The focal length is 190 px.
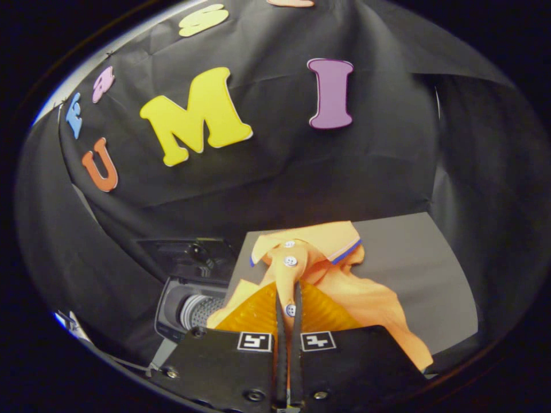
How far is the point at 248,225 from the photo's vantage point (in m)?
0.789

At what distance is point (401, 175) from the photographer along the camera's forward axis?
0.510m

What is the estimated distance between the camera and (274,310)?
96 mm

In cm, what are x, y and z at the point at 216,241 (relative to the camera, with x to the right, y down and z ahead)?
(-13.4, 8.9, 39.8)

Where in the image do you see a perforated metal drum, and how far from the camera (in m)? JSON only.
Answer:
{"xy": [199, 310], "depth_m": 0.535}

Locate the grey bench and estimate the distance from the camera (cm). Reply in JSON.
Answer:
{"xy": [423, 275], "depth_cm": 16.5}

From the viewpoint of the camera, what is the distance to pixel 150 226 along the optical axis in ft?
2.723

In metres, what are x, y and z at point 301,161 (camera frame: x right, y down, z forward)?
(0.087, -0.176, 0.610)

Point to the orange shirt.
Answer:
(320, 270)

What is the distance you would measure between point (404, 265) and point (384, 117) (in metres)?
0.509

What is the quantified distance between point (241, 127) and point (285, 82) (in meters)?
0.214

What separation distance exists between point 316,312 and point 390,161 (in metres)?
0.606

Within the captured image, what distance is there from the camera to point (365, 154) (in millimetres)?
561

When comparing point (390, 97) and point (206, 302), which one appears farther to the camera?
point (206, 302)

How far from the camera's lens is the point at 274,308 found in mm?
98

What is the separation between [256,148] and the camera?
1.905ft

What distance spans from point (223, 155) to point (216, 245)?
36.1cm

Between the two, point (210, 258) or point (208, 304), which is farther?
point (208, 304)

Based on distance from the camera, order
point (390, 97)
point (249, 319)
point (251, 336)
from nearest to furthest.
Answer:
1. point (251, 336)
2. point (249, 319)
3. point (390, 97)

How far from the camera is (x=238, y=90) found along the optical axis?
44.9 cm
